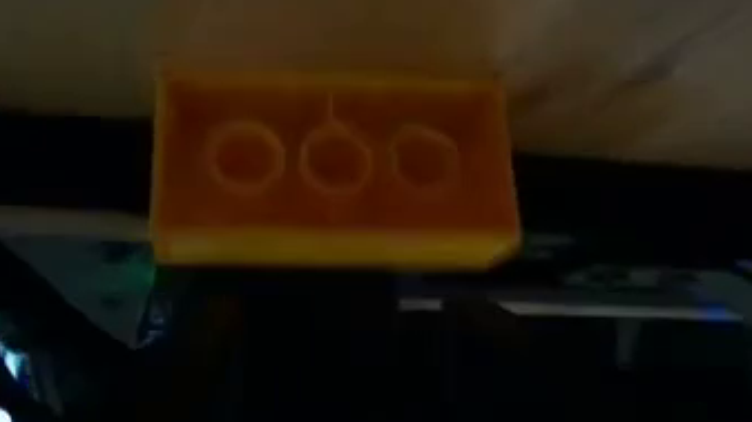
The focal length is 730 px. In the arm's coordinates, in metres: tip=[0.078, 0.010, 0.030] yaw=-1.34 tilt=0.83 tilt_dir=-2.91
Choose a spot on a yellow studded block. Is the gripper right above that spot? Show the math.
Yellow studded block: pixel (331, 168)
Spot straight below the gripper: (345, 163)
Error right in the image ≈ -0.002 m
Error up in the image ≈ -0.004 m
Image right, in the arm's axes = (cos(yaw), sin(yaw)) = (cos(-1.34), sin(-1.34)) = (0.229, -0.973)
Image up, in the arm's axes = (-sin(yaw), cos(yaw)) = (0.973, 0.229)
Move = error right × image right + error up × image up = -0.002 × (0.229, -0.973) + (-0.004) × (0.973, 0.229) = (-0.004, 0.001) m
New position = tip + move = (0.078, 0.010) + (-0.004, 0.001) = (0.074, 0.011) m
Distance to move = √((-0.004)² + 0.001²) = 0.004 m
Lined up (within 0.02 m)? 0.004 < 0.02, so yes
